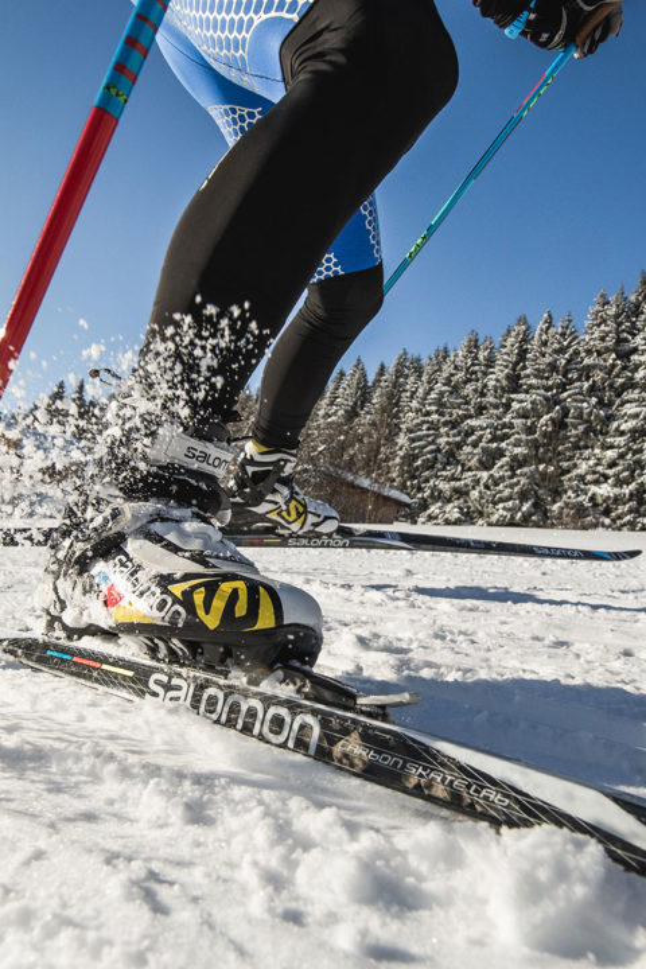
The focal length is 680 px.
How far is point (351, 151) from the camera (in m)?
0.601
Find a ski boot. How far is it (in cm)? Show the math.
Position in the image: (174, 565)
Endpoints: (88, 501), (308, 665)
Size in the image = √((308 - 88)² + (665 - 501)²) = 274 px
True size ≈ 25.3 cm
Distance = focal length · true size / size in the image = 680 · 25.3 / 274 = 62.8 cm
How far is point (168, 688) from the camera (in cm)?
58.1
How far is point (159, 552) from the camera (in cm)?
62.2
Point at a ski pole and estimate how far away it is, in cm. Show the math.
Position in the image: (483, 163)
Endpoints: (384, 292), (575, 45)
Size in the image = √((575 - 384)² + (292 - 45)²) = 312 px
True size ≈ 57.8 cm
Distance = focal length · true size / size in the image = 680 · 57.8 / 312 = 126.0 cm
